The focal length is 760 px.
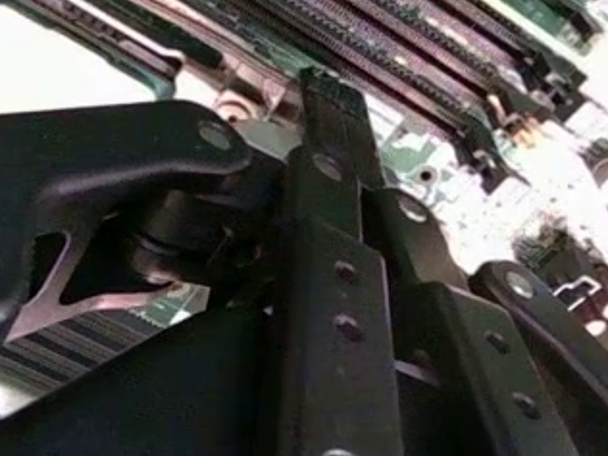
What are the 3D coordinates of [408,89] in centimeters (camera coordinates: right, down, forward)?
(2.1, -2.8, 15.5)

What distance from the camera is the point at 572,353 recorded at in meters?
0.109

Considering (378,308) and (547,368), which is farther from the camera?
(547,368)

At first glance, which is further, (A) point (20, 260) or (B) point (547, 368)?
(B) point (547, 368)

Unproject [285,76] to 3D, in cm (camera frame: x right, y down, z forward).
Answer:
(-0.4, -3.2, 15.8)

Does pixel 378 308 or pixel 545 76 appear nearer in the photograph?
pixel 378 308

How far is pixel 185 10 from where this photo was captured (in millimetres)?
149

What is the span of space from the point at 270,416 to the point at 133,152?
0.043m

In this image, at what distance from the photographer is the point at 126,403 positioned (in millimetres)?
71

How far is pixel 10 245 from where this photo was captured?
0.076 m

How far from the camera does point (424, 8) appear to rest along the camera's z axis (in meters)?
0.147

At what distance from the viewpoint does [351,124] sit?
0.460ft

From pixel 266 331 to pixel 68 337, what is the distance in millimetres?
130

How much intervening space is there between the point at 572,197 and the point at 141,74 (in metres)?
0.100

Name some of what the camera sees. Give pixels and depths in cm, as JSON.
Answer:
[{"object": "cpu", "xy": [37, 56], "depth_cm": 14.8}]

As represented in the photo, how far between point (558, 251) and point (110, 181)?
12.2cm

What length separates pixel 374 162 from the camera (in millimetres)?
133

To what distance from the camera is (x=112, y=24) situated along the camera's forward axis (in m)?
0.146
